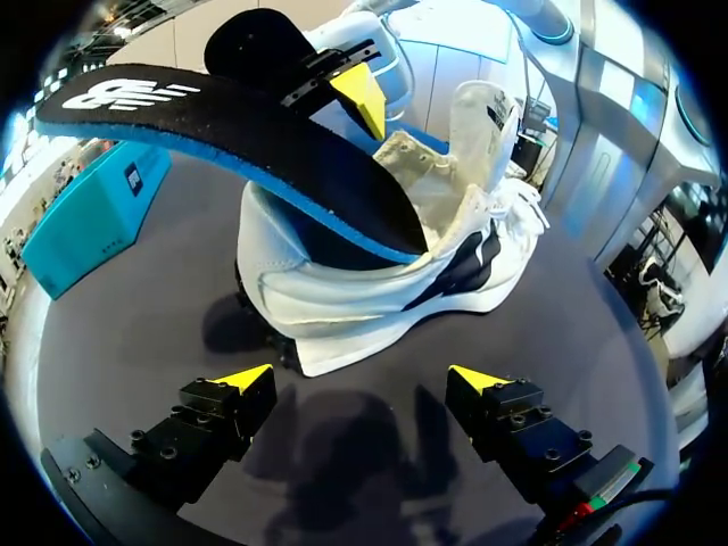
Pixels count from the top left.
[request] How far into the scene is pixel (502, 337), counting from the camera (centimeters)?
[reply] It's about 17.8 centimeters away.
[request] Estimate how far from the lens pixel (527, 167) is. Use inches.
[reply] Somewhere near 71.8 inches.
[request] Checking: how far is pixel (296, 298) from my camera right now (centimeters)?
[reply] 11.0 centimeters, roughly.
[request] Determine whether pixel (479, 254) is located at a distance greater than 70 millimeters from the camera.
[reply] yes
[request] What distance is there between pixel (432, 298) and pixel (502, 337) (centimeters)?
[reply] Best guess: 8.0 centimeters.
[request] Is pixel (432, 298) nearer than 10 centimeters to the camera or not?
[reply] no
